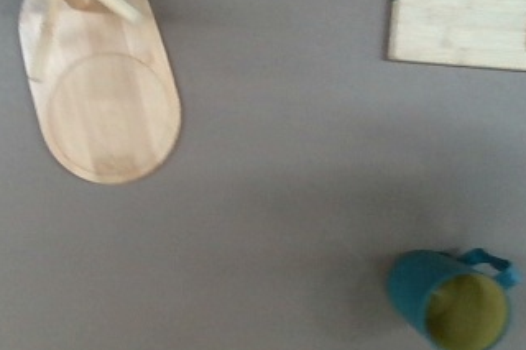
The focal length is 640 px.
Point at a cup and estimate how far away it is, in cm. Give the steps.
Pixel: (457, 304)
Edges: (393, 302), (510, 302)
Size in the image = 510 − 393 = 117 px
True size ≈ 10.3 cm
Depth = focal length × true size / size in the image = 640 × 10.3 / 117 = 56.3 cm
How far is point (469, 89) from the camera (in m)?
0.64
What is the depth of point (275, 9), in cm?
62.9
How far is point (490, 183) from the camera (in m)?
0.65
